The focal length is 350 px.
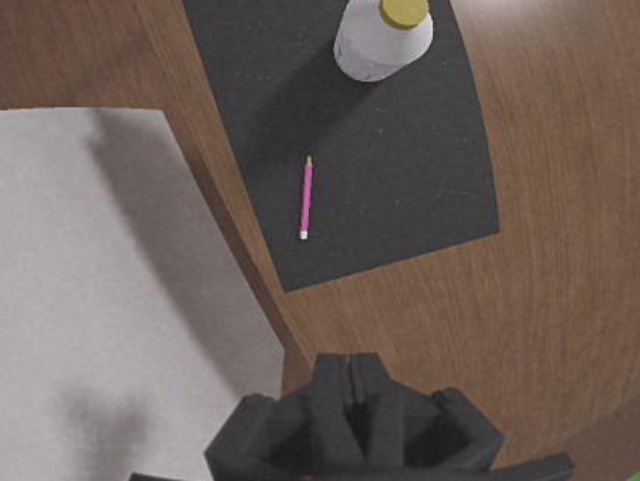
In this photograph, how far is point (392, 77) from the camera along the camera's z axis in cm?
33.5

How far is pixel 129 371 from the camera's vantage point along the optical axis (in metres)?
0.495

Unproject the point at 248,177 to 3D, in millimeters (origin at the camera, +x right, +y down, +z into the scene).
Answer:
(-75, -68, 364)

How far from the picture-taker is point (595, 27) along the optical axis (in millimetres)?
304

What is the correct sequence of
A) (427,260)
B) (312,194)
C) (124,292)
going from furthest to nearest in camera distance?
(124,292)
(427,260)
(312,194)

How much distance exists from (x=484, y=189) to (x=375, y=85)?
6.74 inches

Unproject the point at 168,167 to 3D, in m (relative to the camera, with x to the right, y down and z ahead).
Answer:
(-0.453, -0.231, 0.972)

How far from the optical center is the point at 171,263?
790 millimetres

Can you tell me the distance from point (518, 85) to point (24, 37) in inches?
66.13

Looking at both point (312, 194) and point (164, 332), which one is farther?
point (164, 332)

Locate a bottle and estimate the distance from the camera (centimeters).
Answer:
(383, 32), 20.8 centimeters

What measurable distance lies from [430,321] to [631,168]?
394 mm

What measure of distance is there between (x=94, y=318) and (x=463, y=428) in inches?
22.48

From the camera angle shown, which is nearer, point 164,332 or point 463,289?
point 463,289

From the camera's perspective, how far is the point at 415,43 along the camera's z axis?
0.218m

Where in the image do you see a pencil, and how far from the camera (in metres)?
(306, 198), 0.366 metres

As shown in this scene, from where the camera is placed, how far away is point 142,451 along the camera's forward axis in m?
0.429

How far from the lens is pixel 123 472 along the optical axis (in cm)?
36.7

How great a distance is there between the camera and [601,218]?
1.277ft
